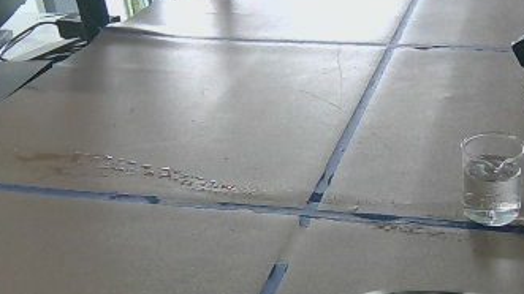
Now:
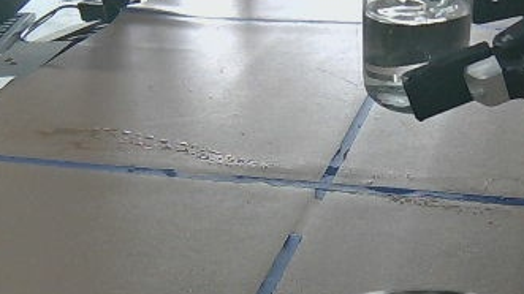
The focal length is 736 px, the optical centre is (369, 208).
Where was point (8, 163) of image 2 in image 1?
out of view
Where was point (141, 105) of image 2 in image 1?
[123, 128]
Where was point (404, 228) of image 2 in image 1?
[390, 256]
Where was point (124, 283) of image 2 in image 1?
out of view
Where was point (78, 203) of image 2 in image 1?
[60, 232]
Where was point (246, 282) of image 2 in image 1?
out of view
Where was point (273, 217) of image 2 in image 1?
[258, 245]
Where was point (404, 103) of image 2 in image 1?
moved
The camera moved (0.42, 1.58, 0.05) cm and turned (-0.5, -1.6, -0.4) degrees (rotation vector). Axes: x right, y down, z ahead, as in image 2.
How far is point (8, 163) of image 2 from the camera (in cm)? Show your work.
Match in image 1: out of view, so can't triangulate
Depth by eye ~ 65.3 cm
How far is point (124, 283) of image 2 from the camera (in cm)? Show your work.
Match in image 1: out of view, so can't triangulate
Depth by eye ~ 49.8 cm
